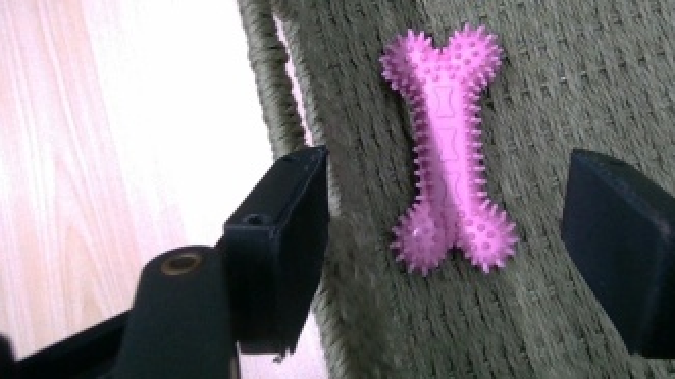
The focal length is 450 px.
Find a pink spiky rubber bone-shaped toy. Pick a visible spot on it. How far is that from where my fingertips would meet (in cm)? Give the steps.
Where the fingertips would meet: at (438, 170), depth ~ 11.2 cm
Pink spiky rubber bone-shaped toy: at (441, 78), depth ~ 21.0 cm
Forward = object depth - fingertip depth = 21.0 - 11.2 = 9.8 cm
Right of the fingertips ~ 0.9 cm
Down from the fingertips ~ -3.8 cm
Total distance = sqrt(forward**2 + right**2 + down**2) = sqrt(9.8**2 + 0.9**2 + (-3.8)**2) = 10.5 cm
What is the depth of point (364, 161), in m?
0.24
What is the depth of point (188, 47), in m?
0.26
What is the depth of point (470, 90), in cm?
21.3
